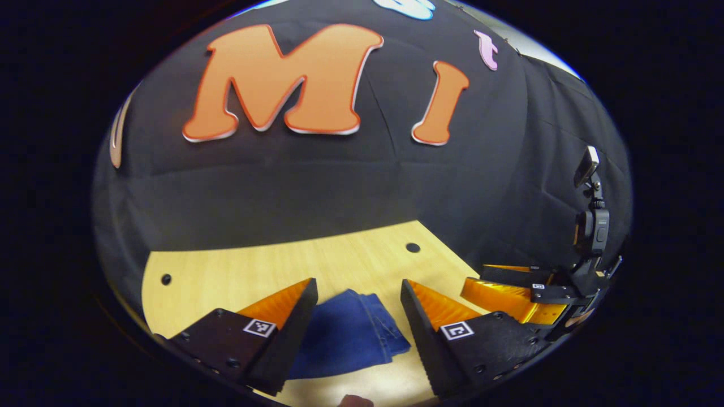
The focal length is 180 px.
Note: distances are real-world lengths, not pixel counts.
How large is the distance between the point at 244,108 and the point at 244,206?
0.234 m

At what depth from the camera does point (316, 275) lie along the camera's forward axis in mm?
423

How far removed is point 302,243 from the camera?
499mm

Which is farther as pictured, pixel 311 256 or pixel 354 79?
pixel 311 256

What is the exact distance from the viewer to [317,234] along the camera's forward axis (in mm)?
497

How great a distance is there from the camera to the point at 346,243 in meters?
0.580

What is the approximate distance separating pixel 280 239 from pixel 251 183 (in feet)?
0.684

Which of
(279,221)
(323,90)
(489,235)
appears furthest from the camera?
(489,235)

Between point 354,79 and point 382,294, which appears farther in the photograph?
point 382,294

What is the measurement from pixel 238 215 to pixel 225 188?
90mm

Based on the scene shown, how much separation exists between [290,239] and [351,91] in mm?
443

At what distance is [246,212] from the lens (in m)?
0.353

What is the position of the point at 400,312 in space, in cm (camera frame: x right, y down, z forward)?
(10.5, 32.5, 40.5)

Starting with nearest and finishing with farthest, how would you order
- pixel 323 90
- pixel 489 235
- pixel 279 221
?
pixel 323 90 → pixel 279 221 → pixel 489 235

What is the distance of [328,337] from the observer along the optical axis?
0.266 meters

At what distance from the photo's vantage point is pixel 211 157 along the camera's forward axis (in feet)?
0.786

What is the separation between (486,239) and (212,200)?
1.080 meters

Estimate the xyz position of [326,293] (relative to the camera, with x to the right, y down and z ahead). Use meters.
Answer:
(-0.084, 0.238, 0.387)

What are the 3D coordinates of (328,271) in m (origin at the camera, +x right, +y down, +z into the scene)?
(-0.088, 0.197, 0.452)

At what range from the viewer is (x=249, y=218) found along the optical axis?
368 millimetres

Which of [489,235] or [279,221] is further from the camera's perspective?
[489,235]

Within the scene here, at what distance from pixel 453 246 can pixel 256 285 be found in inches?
32.82

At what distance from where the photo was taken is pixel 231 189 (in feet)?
0.982
